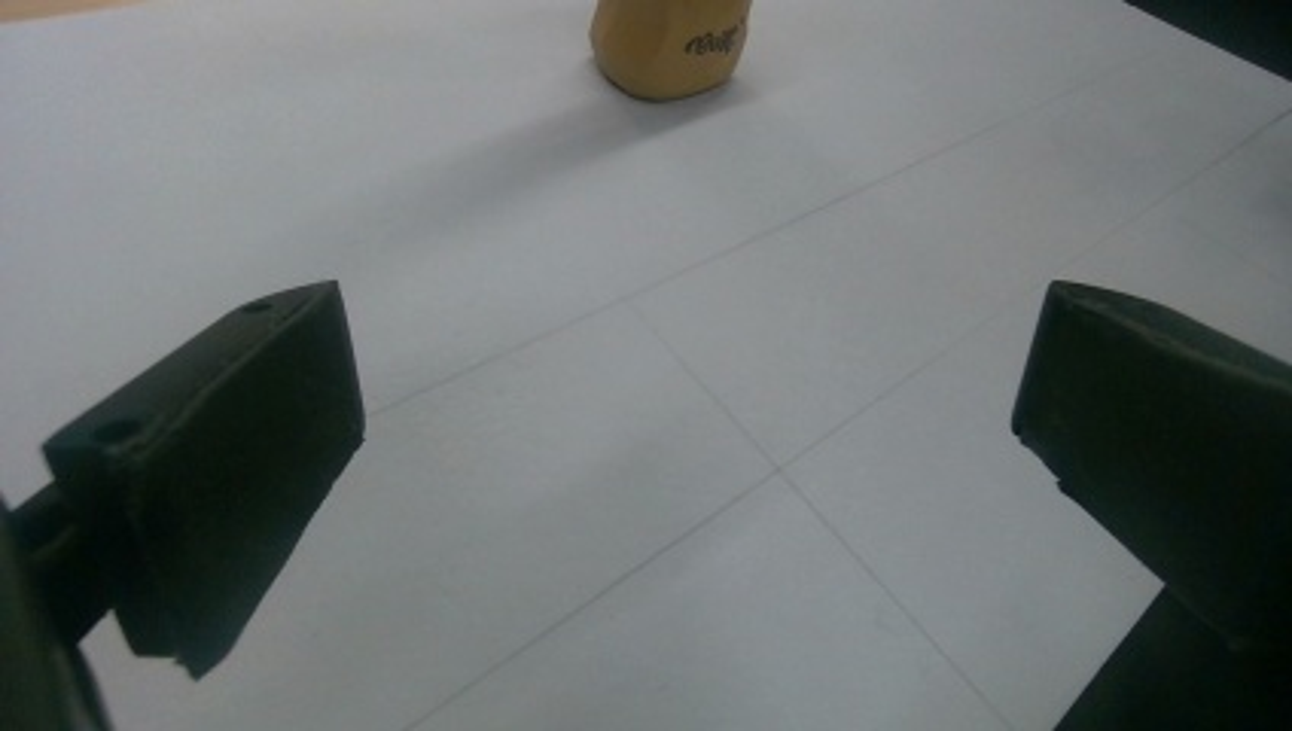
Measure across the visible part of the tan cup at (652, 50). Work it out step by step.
Physical size ≈ 8.1 cm
Edges: (592, 50), (741, 50)
Size in pixels = 741 - 592 = 149 px
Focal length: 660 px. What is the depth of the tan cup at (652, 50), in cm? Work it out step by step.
Depth = focal length × physical size / size in pixels = 660 × 8.1 / 149 = 35.9 cm
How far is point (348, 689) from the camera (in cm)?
17.0
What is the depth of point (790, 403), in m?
0.249
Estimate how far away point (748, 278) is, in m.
0.287
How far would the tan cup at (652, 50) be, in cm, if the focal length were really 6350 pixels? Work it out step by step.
Depth = focal length × physical size / size in pixels = 6350 × 8.1 / 149 = 345.2 cm
